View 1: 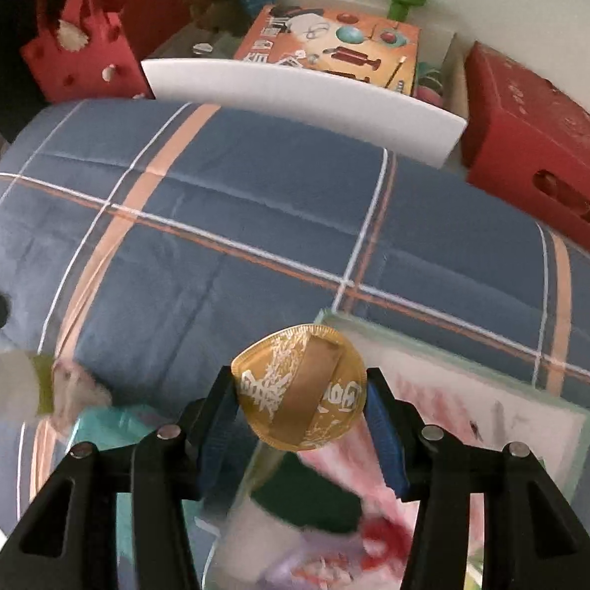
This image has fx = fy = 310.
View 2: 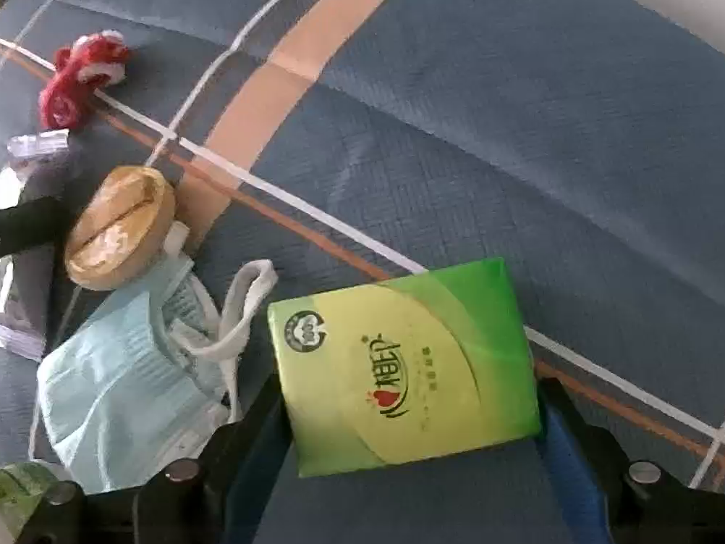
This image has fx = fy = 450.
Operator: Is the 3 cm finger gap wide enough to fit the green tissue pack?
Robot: no
